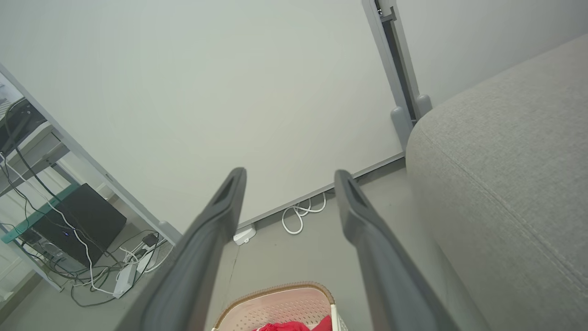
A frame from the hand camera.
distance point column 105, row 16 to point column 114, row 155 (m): 0.425
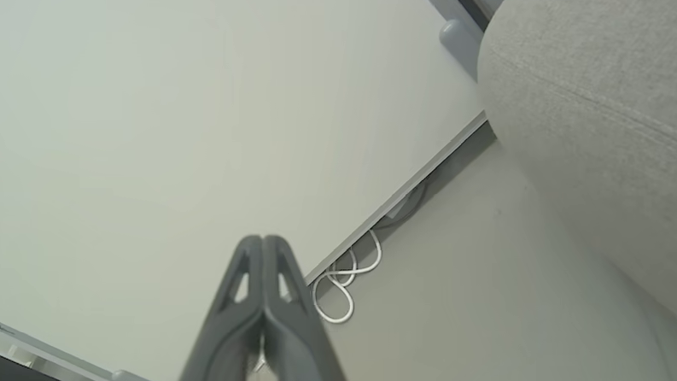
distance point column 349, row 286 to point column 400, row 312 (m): 0.159
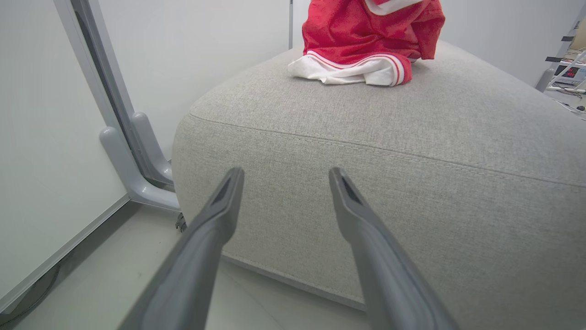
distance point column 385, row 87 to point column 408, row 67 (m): 0.038
